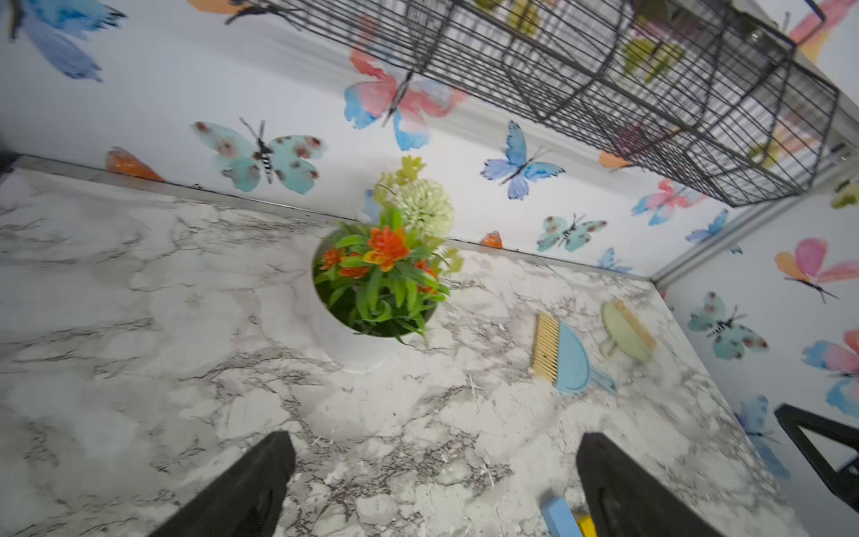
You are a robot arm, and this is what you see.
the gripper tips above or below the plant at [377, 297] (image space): below
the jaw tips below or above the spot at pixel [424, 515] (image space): above
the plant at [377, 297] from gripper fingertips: 155 millimetres
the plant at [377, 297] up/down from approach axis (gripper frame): down: 36 millimetres
